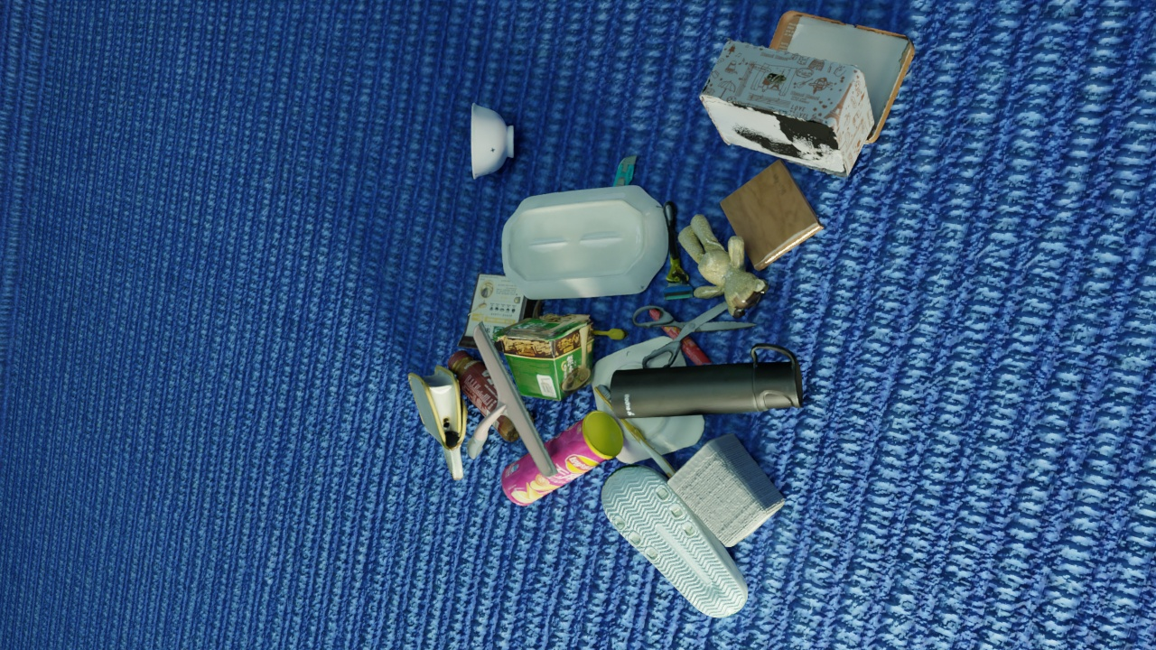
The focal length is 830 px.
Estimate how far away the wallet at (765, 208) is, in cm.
108.3
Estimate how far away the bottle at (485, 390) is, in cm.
133.1
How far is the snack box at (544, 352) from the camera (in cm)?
121.6
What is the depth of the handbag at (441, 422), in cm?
134.3
